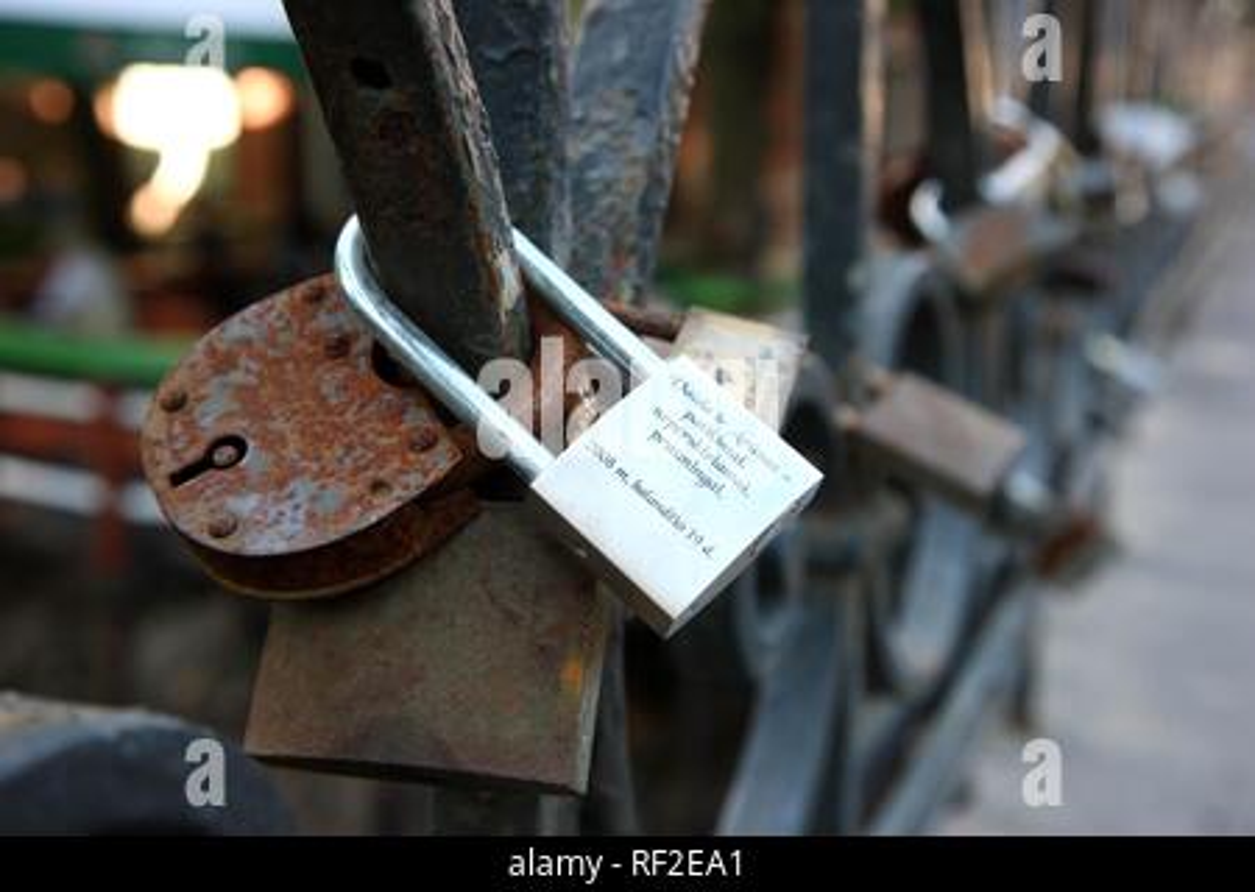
1. The silver padlock at pixel 631,461 or the keyhole at pixel 213,461: which one's larger?
the silver padlock
2. Work out how long the padlock shackle at pixel 433,360 is.
5.4 centimeters
3. Please work out how wide the silver padlock at pixel 631,461 is.
3.7 centimeters
4. is the rusty round padlock at pixel 316,450 thinner than 2.7 centimeters across
no
5. Please tell me the depth of the silver padlock at pixel 631,461 as seen from the camera.
38.4 centimeters
6. Compute the norm of the vector from the keyhole at pixel 213,461 to the padlock shackle at pixel 433,360.
4.3 centimeters
7. What is the Euclidean distance between the rusty round padlock at pixel 316,450 and the silver padlock at pixel 631,461?
5.6 centimeters
